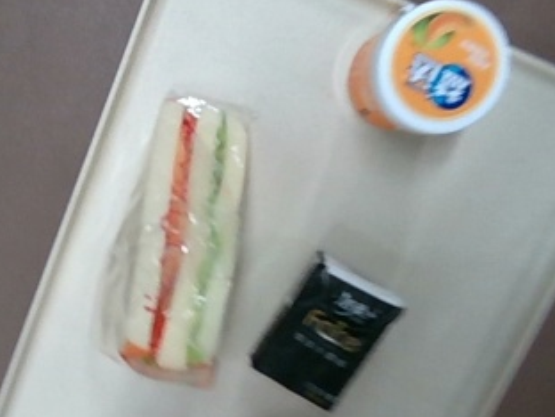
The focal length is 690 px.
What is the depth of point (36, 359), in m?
0.41
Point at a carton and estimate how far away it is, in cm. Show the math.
Pixel: (328, 330)
Edges: (288, 388), (361, 282)
Size in the image = √((361 − 288)² + (388 − 282)²) = 129 px
Physical size ≈ 6.9 cm
Depth = focal length × physical size / size in the image = 690 × 6.9 / 129 = 36.9 cm
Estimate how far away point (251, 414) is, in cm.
40.7
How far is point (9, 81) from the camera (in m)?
0.37
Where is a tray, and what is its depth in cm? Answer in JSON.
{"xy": [506, 302], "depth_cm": 38.7}
